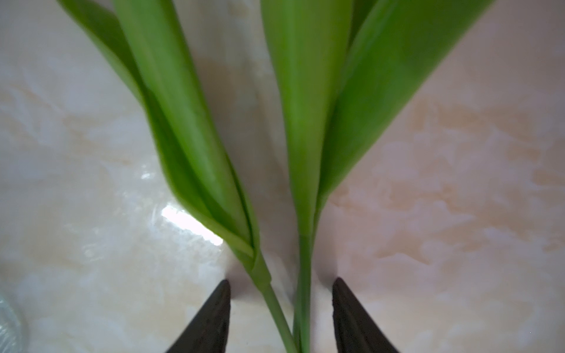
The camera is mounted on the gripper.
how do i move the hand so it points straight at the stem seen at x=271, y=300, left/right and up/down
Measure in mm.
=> Left: 3 millimetres; down: 8 millimetres.
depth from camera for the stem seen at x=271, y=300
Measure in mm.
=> 98 millimetres.
